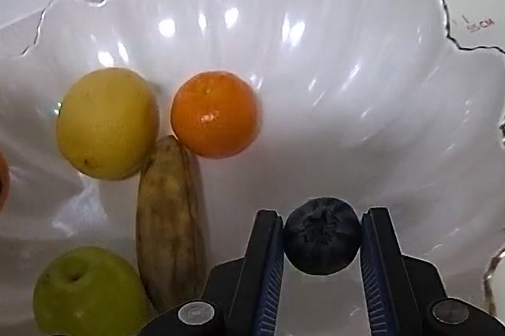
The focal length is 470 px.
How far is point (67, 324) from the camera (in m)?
0.141
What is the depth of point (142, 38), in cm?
27.5
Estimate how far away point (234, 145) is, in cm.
23.1
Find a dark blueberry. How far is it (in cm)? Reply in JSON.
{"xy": [323, 230], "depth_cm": 11.6}
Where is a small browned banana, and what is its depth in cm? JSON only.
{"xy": [171, 254], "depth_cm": 17.9}
